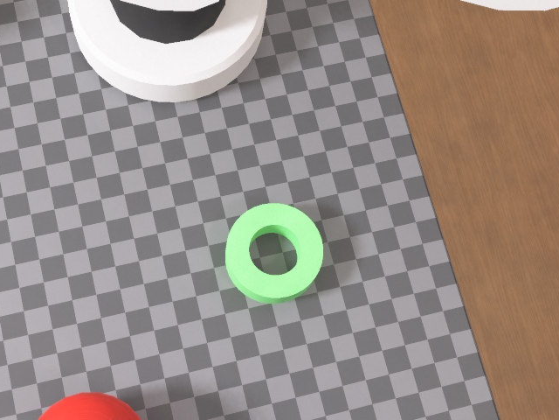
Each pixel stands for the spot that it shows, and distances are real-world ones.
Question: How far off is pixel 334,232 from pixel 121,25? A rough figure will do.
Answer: 7 inches.

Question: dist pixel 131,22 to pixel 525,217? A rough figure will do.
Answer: 45 inches.

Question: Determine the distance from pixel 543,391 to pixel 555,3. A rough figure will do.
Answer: 46 inches.

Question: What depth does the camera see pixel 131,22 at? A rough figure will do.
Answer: 22 inches.

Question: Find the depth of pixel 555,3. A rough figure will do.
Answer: 18 inches.

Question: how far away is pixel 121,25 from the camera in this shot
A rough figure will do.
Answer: 23 inches.

